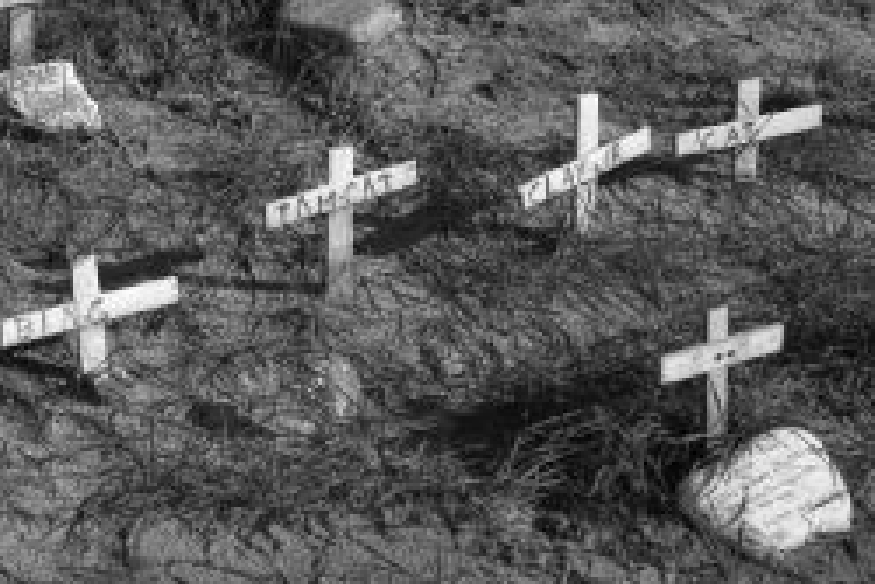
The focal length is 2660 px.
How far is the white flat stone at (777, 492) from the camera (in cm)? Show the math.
Edge pixels: (691, 523), (839, 465)
True size ≈ 27.3 cm
Apparent size = sqrt((839 - 691)^2 + (523 - 465)^2) = 159 px
Depth = focal length * true size / apparent size = 2660 * 27.3 / 159 = 456.7 cm
